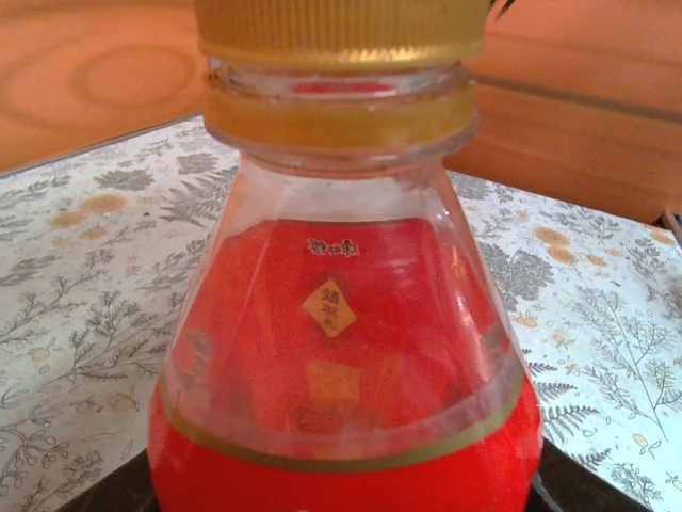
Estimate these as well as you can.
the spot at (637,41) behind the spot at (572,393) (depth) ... 8.5 inches
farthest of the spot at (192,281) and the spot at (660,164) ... the spot at (660,164)
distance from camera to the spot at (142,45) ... 23.5 inches
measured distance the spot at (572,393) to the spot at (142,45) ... 26.7 inches
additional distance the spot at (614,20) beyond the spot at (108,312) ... 8.2 inches
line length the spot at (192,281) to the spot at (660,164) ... 23.9 inches
